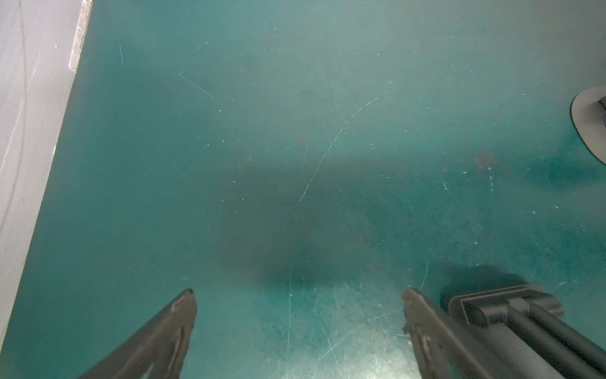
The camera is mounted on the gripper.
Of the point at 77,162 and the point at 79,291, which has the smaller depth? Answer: the point at 79,291
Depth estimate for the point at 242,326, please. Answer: 163 millimetres
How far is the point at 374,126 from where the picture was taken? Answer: 201 millimetres
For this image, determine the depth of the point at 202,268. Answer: 177 millimetres
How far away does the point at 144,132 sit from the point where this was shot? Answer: 215 millimetres
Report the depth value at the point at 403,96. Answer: 208 millimetres
